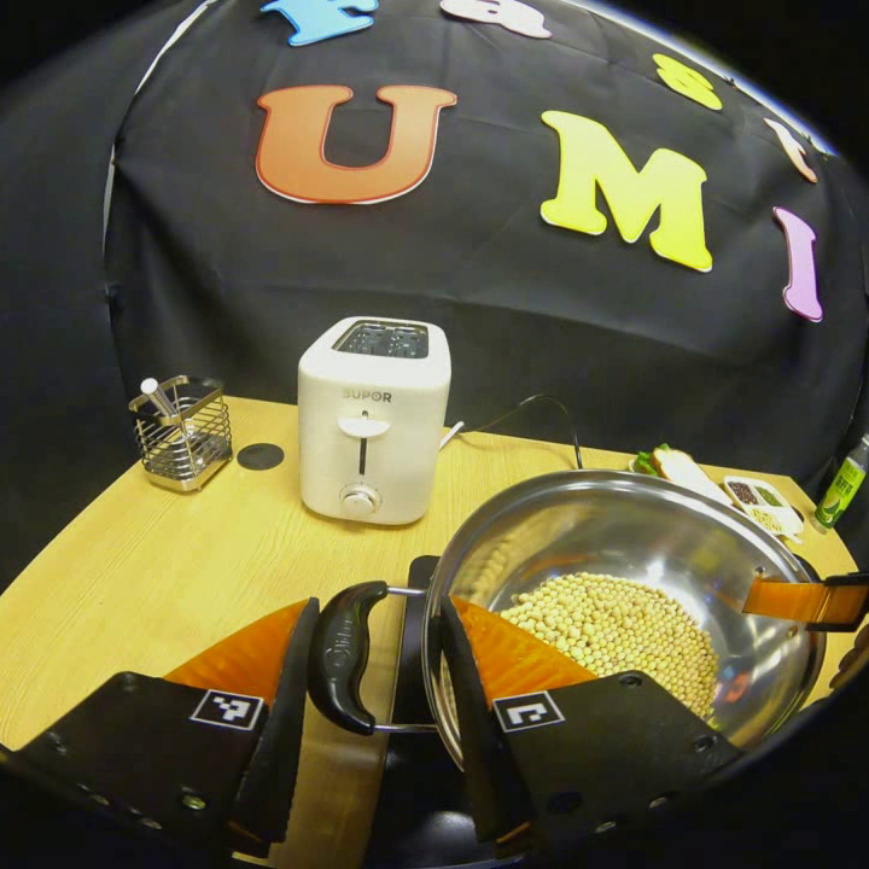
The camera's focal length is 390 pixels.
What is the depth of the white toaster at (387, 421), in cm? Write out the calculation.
True size ≈ 10.3 cm
Endpoints: (298, 413), (443, 427)
Apparent size = √((443 − 298)² + (427 − 413)²) = 146 px
Depth = focal length × true size ÷ apparent size = 390 × 10.3 ÷ 146 = 27.5 cm
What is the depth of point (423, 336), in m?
0.35
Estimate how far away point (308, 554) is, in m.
0.28
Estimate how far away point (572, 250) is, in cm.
46.7
